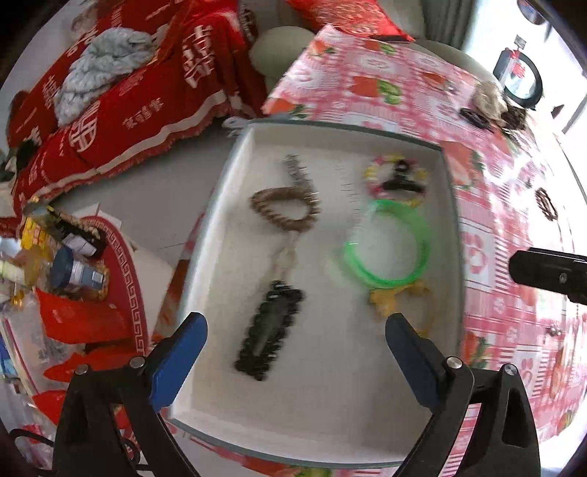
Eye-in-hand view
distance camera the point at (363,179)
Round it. About 21 cm from the camera.
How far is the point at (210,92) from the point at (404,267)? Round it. It comes to 92 cm.
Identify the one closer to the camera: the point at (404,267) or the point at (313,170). Going with the point at (404,267).
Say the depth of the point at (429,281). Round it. Close to 17 cm.
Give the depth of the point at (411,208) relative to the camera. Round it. It's 19 cm away.
